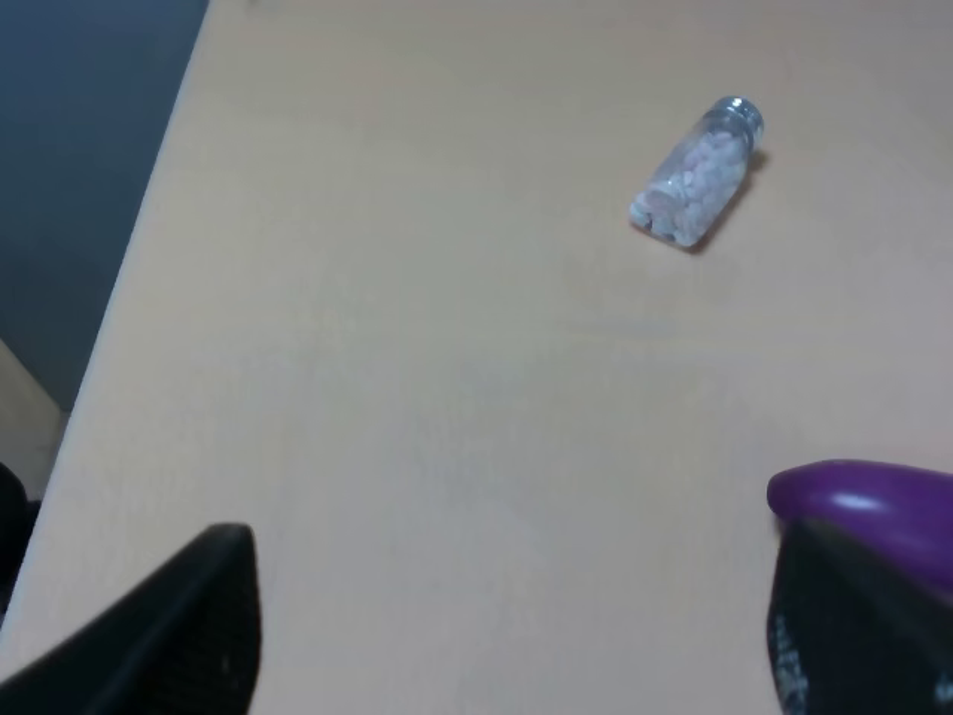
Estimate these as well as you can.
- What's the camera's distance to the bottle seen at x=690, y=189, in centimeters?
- 43 centimeters
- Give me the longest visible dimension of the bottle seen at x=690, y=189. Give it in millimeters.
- 81 millimeters
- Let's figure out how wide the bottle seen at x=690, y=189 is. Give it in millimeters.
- 36 millimeters
